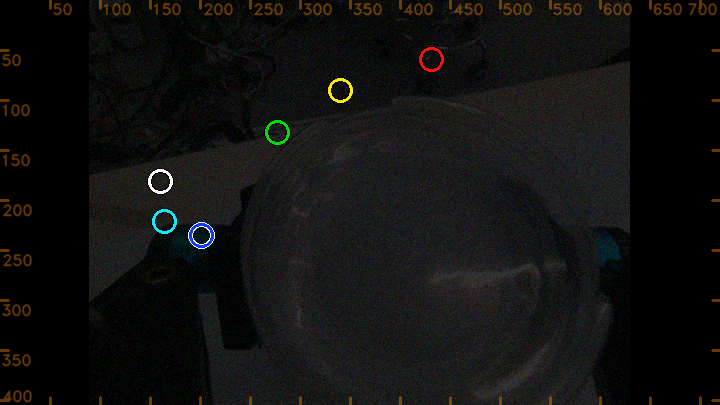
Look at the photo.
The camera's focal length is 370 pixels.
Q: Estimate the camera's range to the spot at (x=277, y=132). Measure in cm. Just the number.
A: 111.0
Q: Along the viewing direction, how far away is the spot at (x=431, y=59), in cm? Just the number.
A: 128.4
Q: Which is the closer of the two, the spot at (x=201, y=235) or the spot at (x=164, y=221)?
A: spot at (x=201, y=235)
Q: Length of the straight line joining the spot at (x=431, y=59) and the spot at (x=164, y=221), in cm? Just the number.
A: 120.5
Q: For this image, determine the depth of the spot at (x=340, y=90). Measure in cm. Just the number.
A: 120.4
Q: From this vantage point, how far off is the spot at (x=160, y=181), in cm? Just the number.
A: 28.4
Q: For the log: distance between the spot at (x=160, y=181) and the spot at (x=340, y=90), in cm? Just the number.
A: 99.0
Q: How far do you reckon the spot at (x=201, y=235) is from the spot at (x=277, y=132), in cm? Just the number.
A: 106.9
